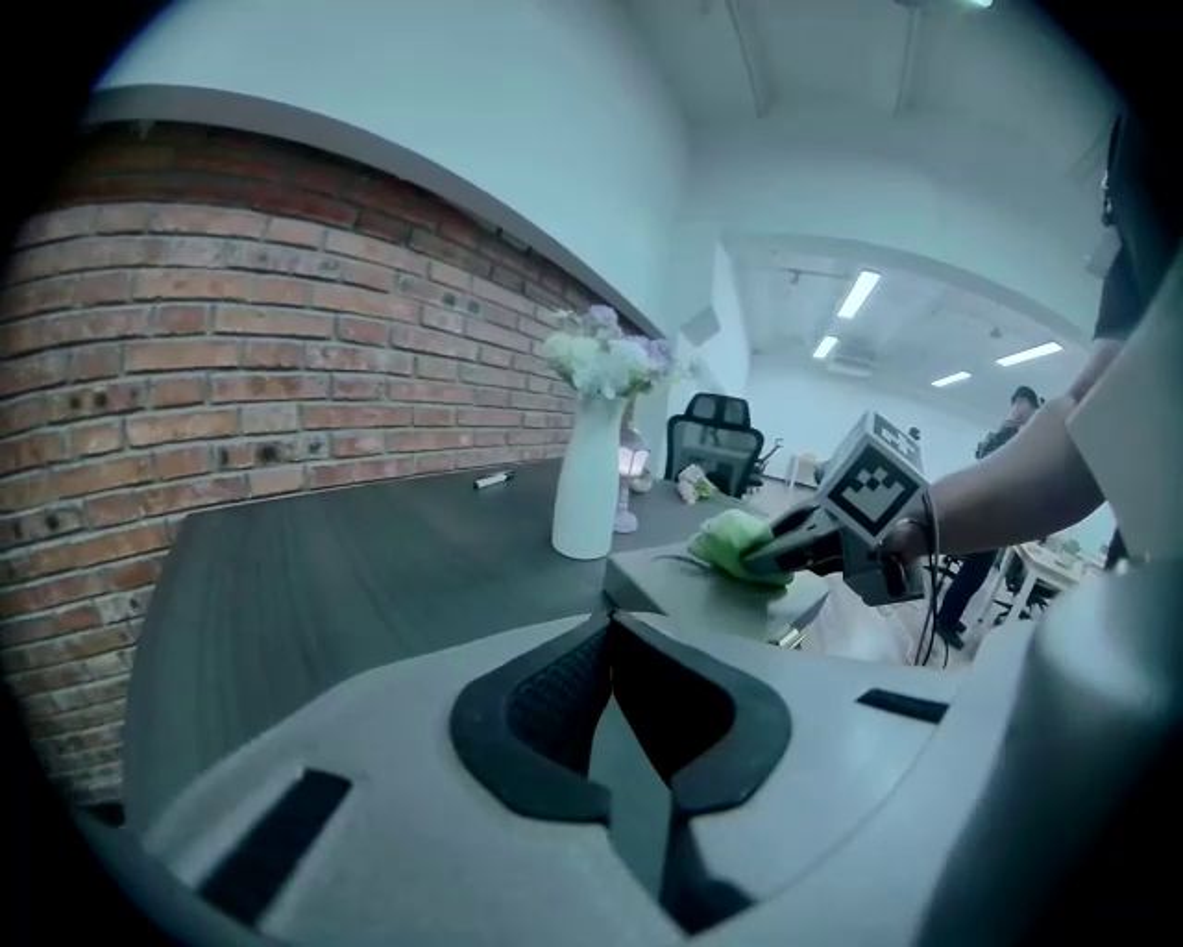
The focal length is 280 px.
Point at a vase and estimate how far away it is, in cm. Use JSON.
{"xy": [588, 478], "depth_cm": 37.5}
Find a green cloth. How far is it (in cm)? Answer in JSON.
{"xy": [729, 533], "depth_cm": 28.5}
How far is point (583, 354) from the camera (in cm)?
32.4
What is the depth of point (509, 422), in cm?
84.9
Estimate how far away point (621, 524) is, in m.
0.516
